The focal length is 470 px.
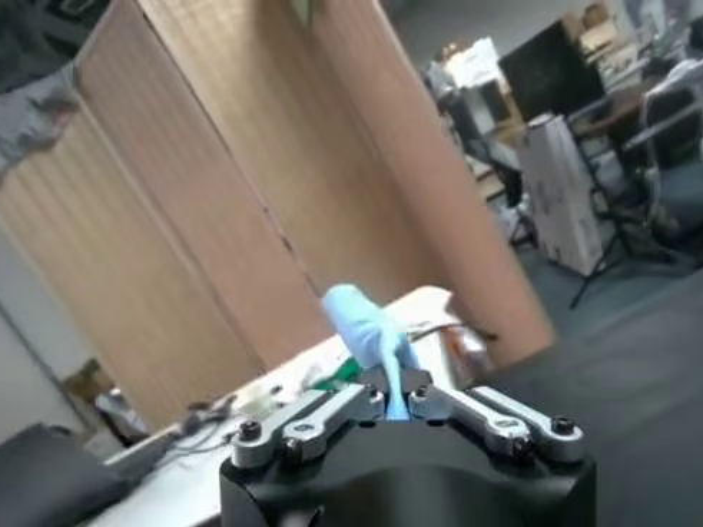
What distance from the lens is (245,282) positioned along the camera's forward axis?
6.378 feet

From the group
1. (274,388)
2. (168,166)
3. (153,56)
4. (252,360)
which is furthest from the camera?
(252,360)

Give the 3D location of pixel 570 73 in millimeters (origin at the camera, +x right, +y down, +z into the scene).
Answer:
(948, -819, 1981)

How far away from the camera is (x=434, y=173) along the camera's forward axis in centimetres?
156.8

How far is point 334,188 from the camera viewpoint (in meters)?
1.807

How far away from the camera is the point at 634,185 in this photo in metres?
2.102

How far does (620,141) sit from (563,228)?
700 mm

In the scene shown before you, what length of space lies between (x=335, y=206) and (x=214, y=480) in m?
1.157

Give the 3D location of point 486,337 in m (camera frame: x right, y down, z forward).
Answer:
(0.583, 0.319, 2.007)

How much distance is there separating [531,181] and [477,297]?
1.335 metres

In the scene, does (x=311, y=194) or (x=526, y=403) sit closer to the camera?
(x=526, y=403)

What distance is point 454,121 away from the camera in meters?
3.123

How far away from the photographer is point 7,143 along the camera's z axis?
1.818m

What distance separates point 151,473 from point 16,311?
10.825 ft

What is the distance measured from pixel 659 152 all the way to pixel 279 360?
3.314m

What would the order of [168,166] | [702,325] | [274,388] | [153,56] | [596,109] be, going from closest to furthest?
[702,325], [274,388], [153,56], [168,166], [596,109]

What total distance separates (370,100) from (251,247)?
2.307 ft

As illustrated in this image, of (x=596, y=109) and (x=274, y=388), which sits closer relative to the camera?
(x=274, y=388)

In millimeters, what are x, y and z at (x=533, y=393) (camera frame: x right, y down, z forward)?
(212, 151, 537)

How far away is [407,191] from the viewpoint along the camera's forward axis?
1.855 metres

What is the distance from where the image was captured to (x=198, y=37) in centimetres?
162.6

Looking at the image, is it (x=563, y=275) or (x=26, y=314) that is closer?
(x=563, y=275)

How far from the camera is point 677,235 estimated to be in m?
2.291
